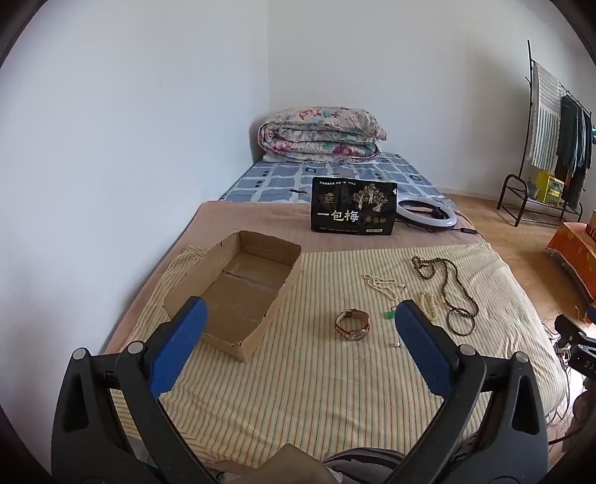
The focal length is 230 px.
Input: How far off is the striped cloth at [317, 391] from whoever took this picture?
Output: 28.0 cm
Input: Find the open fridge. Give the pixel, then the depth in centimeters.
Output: No open fridge in view, so I can't say.
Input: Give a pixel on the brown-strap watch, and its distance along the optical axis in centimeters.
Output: [352, 324], 38.1 cm
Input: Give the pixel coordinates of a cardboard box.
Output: [238, 290]
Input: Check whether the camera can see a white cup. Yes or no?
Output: no
